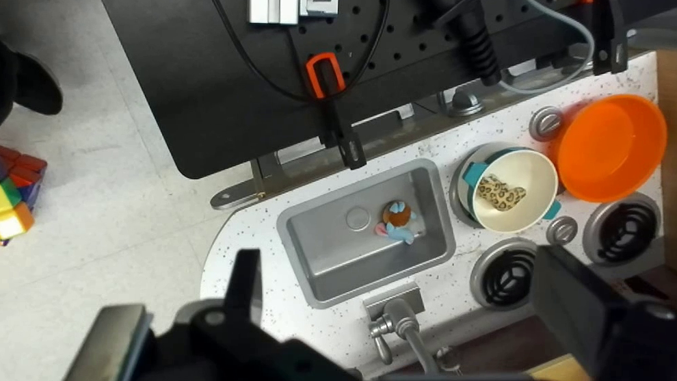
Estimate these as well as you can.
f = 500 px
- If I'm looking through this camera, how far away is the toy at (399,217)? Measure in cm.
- The depth is 84 cm.
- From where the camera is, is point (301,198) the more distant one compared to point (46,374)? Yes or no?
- No
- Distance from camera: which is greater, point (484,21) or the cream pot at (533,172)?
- That would be the cream pot at (533,172).
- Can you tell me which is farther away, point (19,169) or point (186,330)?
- Point (19,169) is the more distant one.
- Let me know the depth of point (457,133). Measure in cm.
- About 75 cm.
